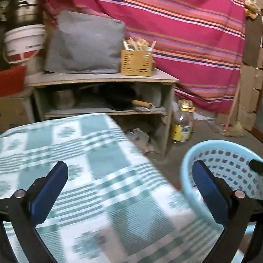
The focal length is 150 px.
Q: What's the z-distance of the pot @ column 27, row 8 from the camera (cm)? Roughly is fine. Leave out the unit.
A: 51
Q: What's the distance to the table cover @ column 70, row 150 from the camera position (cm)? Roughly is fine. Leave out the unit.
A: 34
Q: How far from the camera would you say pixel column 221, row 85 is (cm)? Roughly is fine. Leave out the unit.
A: 123
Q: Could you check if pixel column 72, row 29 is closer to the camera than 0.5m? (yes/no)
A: No.
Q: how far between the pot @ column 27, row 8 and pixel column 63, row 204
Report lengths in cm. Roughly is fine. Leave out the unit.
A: 102
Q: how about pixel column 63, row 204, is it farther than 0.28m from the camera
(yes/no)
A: No.
